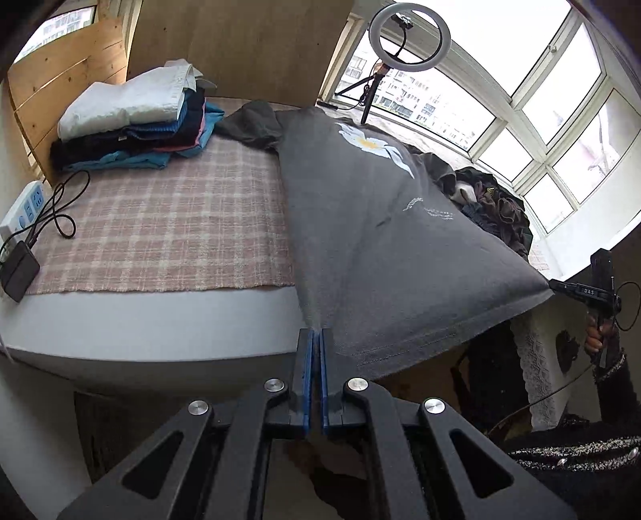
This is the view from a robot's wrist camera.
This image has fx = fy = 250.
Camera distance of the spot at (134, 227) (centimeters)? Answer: ~27.2 centimeters
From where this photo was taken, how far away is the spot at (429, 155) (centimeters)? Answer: ~63.7 centimeters
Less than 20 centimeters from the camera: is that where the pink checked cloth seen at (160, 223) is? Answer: no
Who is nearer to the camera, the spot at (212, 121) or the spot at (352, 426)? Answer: the spot at (352, 426)
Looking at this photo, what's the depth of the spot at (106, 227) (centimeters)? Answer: ~25.4 centimeters
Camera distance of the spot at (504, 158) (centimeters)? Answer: ~106.9 centimeters
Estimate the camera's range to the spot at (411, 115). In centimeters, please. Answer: ~85.5 centimeters
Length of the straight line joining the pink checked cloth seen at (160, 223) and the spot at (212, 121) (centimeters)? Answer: ~28.4 centimeters
